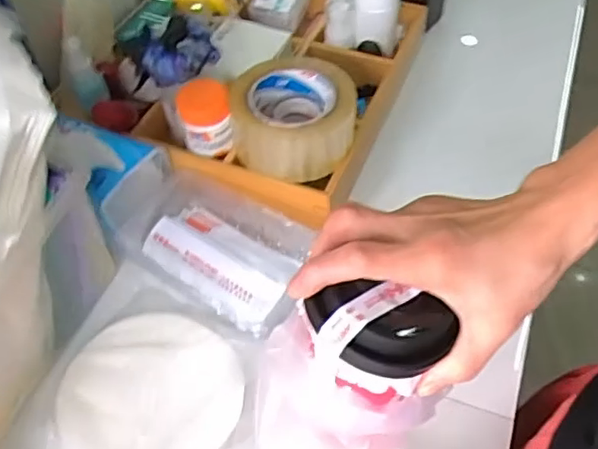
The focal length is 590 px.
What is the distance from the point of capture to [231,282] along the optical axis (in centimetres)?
53.4

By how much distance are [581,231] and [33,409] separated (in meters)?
0.438

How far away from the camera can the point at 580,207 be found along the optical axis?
0.307 m

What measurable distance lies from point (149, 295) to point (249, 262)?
0.318 feet

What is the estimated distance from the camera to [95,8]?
2.026 feet

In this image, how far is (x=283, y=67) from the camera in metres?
0.584

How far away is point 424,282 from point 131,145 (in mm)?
364

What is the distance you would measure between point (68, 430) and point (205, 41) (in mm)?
372

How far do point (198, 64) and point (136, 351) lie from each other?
0.277m

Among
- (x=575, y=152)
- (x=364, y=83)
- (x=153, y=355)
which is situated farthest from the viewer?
(x=364, y=83)

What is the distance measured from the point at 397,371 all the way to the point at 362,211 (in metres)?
0.088

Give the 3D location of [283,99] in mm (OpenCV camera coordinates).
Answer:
(-15, -127, 605)

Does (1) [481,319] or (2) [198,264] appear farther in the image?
(2) [198,264]

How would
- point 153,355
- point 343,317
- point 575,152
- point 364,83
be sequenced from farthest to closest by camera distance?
1. point 364,83
2. point 153,355
3. point 575,152
4. point 343,317

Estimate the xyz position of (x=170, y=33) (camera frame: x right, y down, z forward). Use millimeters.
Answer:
(-124, -184, 577)

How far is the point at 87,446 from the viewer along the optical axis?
454 millimetres

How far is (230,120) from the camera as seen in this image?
0.567m

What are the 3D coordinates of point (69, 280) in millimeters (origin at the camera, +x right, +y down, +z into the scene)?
(-199, 49, 513)

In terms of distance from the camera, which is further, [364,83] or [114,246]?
[364,83]

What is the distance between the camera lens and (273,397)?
12.99 inches

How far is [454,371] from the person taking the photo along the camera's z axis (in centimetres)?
30.4

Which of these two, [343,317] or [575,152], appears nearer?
[343,317]

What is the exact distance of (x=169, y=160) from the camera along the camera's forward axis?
1.908 ft
